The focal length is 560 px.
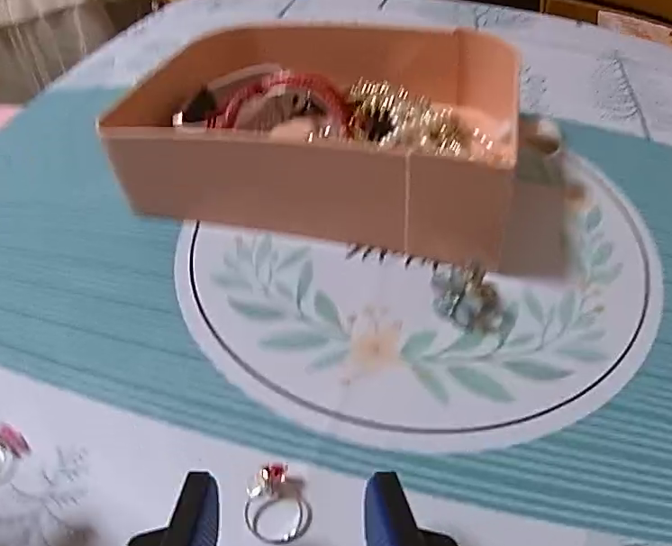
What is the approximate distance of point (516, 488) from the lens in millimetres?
144

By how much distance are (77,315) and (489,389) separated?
0.158 m

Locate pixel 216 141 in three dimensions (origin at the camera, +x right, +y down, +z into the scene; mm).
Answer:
(-44, -51, 203)

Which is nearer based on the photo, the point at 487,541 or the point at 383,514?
the point at 383,514

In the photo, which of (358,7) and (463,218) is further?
(358,7)

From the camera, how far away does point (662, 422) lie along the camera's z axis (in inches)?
6.08

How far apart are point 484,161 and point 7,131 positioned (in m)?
0.342

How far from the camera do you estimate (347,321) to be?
0.192m

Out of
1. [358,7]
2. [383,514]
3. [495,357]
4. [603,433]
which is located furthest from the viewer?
[358,7]

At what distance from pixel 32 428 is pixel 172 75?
19.1 cm

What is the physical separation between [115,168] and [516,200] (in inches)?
7.01

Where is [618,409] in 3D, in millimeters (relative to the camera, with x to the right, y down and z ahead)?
(93, 41, 159)

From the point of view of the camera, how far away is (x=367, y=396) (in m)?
0.170

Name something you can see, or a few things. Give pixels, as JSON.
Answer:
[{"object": "red-stone ring", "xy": [280, 508]}]

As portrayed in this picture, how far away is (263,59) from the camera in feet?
1.005

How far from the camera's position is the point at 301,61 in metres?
0.301

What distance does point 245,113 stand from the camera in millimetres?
236

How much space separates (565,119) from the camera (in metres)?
0.289
